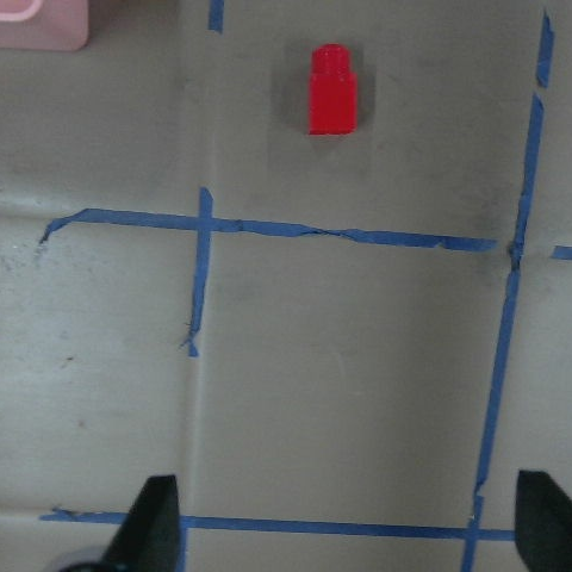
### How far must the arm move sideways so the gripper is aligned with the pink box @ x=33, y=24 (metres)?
Left 0.158 m

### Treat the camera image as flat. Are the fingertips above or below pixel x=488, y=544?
Above

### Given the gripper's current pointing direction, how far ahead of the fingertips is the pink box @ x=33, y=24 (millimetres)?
160 mm

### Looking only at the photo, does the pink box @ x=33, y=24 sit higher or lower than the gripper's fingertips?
Higher

